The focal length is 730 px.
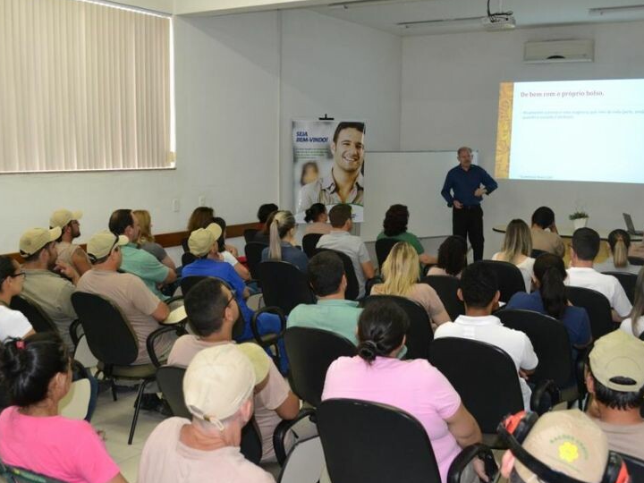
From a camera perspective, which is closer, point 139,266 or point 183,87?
point 139,266

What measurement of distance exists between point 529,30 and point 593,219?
2.85 m

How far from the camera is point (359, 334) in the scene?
8.31ft

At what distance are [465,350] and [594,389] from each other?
2.94 feet

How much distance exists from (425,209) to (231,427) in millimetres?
9137

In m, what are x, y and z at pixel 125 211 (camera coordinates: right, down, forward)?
(-1.51, -0.23, 5.65)

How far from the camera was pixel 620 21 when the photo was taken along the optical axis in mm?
9713

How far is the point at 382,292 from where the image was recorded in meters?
4.09

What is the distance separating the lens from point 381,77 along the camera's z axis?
11.2 meters

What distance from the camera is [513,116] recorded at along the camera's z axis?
1033cm

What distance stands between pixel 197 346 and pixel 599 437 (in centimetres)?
203

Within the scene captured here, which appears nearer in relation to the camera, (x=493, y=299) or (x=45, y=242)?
(x=493, y=299)

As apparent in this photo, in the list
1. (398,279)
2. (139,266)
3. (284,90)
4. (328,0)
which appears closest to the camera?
(398,279)

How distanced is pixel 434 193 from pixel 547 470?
384 inches

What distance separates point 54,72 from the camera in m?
6.67

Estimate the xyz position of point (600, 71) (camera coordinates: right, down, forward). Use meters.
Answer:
(3.80, -2.32, 9.90)

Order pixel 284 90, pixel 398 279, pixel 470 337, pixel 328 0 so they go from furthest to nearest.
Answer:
1. pixel 284 90
2. pixel 328 0
3. pixel 398 279
4. pixel 470 337

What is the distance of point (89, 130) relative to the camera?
7.07 metres

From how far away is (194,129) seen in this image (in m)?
8.14

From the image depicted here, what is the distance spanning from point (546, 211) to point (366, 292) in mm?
1802

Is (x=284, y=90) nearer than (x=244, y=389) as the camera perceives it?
No

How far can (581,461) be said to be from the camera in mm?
1206

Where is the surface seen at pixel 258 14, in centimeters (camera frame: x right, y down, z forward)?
(-77, -273, 883)
